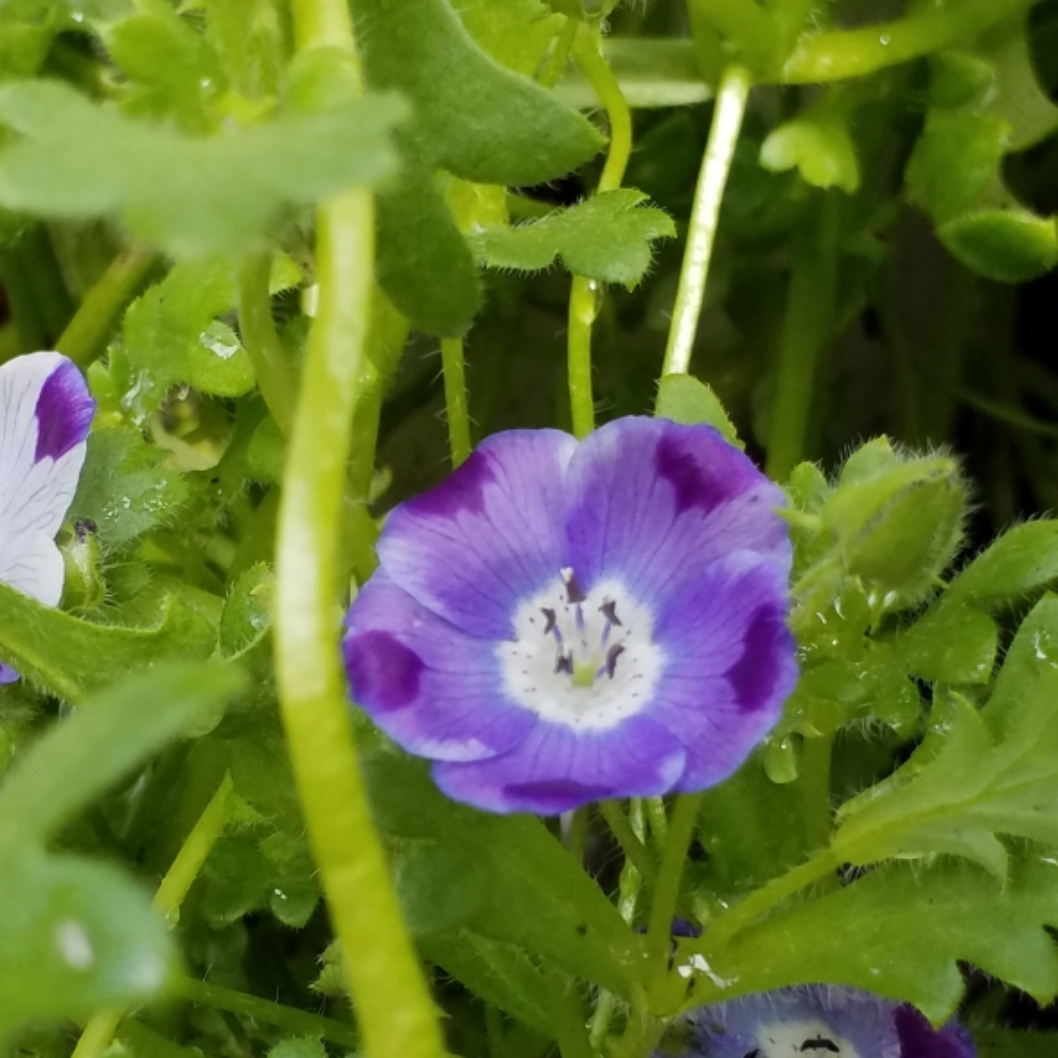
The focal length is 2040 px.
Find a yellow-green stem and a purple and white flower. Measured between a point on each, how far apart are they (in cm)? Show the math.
Yellow-green stem: pixel (318, 625), depth: about 10.2 cm
Purple and white flower: pixel (581, 617), depth: about 13.5 cm
Offset across the image: about 1.4 cm
Depth offset = 13.5 - 10.2 = 3.3 cm
Total distance = sqrt(offset across the image^2 + depth offset^2) = sqrt(1.4^2 + 3.3^2) = 3.6 cm
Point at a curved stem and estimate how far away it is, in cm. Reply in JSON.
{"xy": [604, 184], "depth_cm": 15.0}
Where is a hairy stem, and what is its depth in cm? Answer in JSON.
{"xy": [705, 218], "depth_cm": 14.9}
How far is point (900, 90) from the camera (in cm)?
16.7
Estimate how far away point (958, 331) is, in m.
0.194
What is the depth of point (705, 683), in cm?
12.4
